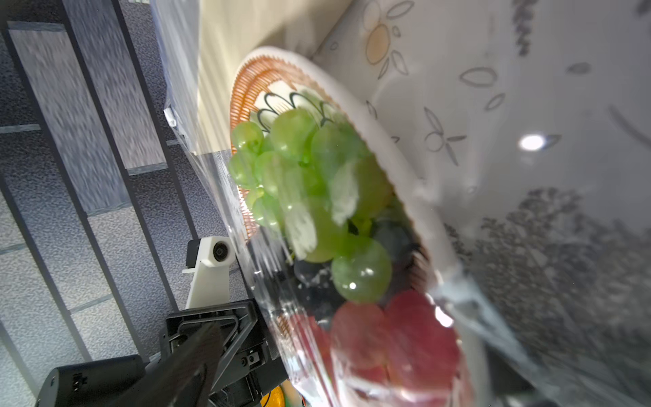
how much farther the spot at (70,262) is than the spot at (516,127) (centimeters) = 46.0
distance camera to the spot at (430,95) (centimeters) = 7.6
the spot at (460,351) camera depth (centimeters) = 6.2
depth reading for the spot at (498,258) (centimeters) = 7.3
